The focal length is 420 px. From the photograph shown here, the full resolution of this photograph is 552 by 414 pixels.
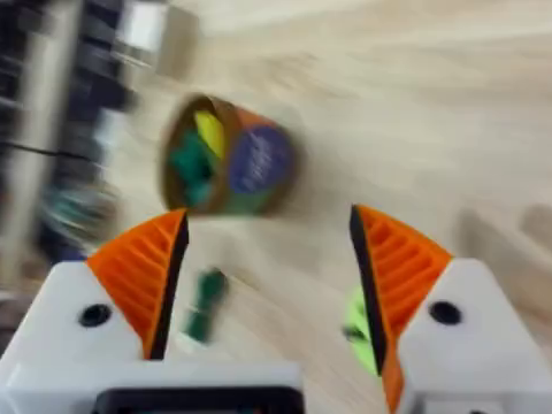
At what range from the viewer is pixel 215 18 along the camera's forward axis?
2.087 ft

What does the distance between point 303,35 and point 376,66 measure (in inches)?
4.87

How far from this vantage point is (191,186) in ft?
1.542

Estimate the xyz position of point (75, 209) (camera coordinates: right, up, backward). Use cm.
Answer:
(-40.3, -0.6, -82.7)

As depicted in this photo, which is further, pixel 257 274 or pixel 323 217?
pixel 257 274

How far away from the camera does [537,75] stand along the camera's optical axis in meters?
0.287

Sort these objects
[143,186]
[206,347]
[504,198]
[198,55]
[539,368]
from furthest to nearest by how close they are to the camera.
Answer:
[143,186] → [198,55] → [206,347] → [504,198] → [539,368]

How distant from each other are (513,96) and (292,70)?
0.813ft

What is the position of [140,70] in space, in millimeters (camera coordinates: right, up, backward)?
(-271, 274, -828)

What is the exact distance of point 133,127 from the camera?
833mm

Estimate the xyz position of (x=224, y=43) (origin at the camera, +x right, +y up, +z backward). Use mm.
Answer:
(-75, 240, -608)

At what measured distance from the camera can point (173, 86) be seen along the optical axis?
0.716 meters

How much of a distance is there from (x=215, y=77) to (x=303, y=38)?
18.0cm

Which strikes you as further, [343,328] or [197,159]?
[197,159]

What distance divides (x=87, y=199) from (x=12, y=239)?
166.7 centimetres

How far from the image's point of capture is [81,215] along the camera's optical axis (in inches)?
32.65

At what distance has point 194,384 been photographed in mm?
120

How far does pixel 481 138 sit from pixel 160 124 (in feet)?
1.846

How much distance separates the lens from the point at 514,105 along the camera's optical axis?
0.974 ft

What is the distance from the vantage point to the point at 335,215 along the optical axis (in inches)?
16.01

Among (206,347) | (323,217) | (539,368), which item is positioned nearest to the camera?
(539,368)

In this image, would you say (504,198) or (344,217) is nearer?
(504,198)

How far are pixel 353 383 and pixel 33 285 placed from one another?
171.7 centimetres
